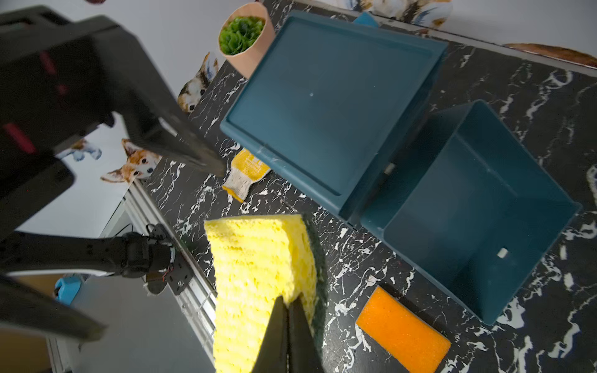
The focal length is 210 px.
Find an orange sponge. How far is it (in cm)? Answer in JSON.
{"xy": [413, 342], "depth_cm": 31.9}
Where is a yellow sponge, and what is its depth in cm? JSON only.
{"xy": [264, 263], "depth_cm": 9.5}
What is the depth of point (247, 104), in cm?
28.4
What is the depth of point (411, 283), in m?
0.354
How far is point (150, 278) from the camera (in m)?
0.507
